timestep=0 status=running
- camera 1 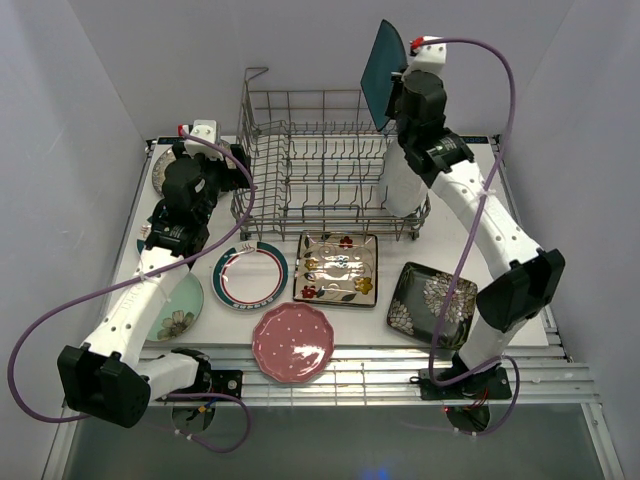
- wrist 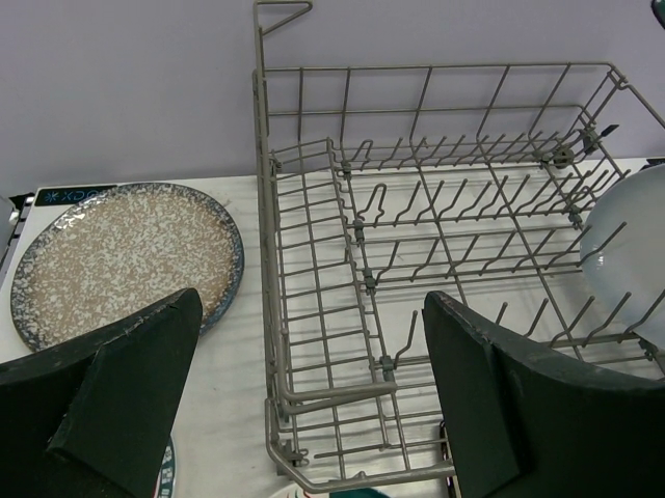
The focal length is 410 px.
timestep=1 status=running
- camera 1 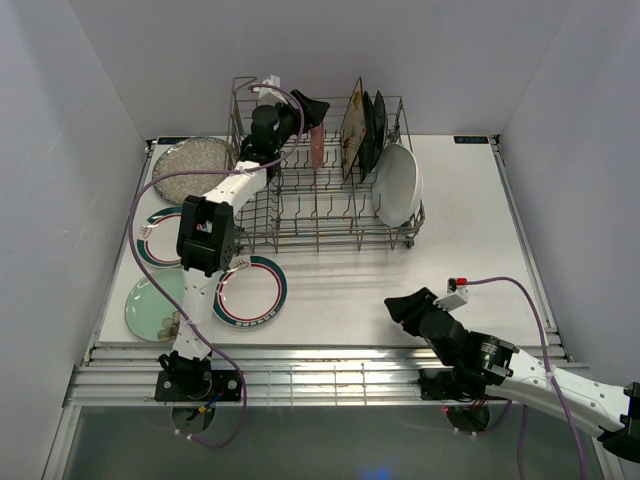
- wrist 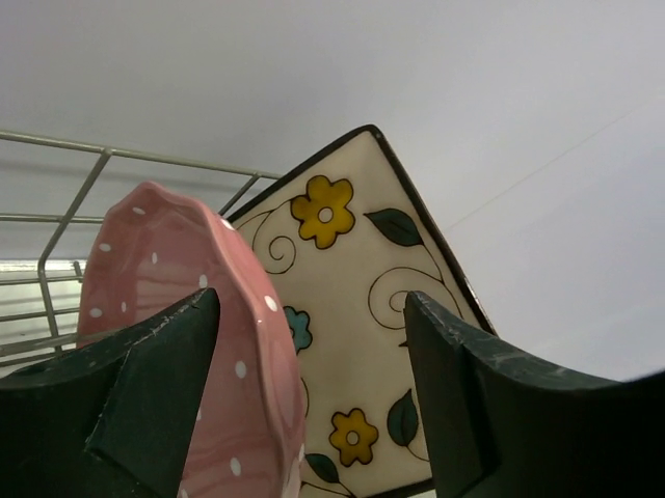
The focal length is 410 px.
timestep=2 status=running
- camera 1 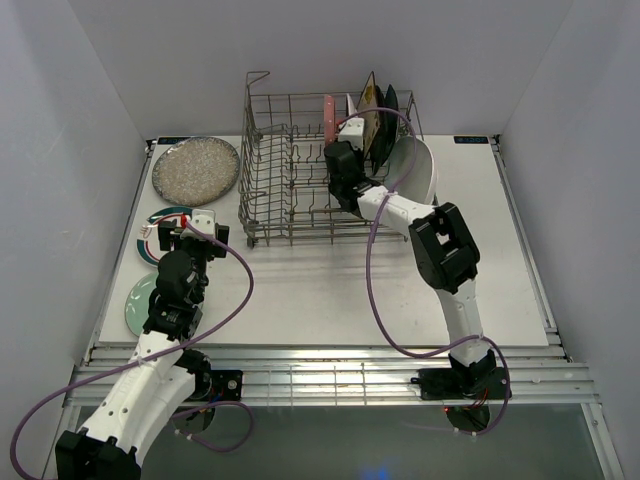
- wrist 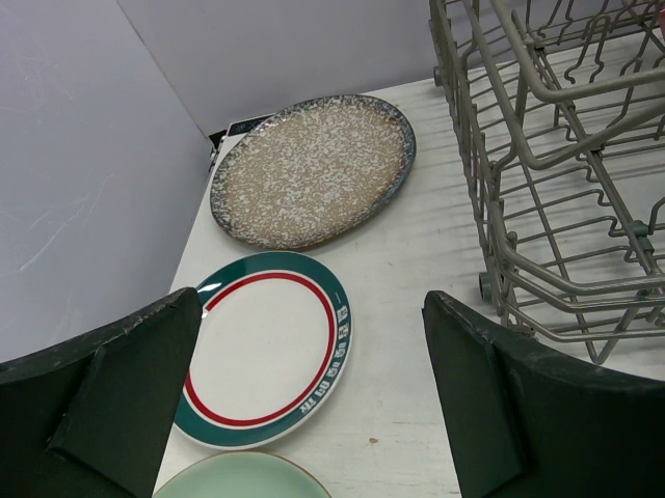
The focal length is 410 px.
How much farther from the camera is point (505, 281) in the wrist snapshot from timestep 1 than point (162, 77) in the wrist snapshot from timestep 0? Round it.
19 cm
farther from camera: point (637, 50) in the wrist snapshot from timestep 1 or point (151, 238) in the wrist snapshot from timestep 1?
point (637, 50) in the wrist snapshot from timestep 1
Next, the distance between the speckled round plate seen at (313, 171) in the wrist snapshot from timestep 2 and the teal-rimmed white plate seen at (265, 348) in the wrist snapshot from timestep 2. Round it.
24 cm
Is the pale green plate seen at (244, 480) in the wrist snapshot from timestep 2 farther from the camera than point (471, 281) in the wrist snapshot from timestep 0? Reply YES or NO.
NO
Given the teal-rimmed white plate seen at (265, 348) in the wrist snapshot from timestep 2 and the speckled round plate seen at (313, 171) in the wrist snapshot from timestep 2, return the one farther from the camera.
the speckled round plate
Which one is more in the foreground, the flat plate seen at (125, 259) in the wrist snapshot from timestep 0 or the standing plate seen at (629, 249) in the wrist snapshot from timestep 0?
the standing plate
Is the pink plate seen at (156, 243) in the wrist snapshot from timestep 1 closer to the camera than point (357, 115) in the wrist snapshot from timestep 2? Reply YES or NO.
YES
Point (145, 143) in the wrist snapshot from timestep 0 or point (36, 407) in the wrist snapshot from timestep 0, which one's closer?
point (36, 407) in the wrist snapshot from timestep 0
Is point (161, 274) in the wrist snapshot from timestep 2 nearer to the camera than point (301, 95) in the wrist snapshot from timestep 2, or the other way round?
point (161, 274) in the wrist snapshot from timestep 2
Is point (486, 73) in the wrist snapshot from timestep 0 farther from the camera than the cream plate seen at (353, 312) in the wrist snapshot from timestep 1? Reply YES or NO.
YES
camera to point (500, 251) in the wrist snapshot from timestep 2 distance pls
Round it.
22 cm
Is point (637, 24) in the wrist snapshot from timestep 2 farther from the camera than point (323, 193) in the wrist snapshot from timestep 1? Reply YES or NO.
YES
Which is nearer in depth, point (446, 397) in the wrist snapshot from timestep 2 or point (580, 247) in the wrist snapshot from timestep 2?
point (446, 397) in the wrist snapshot from timestep 2
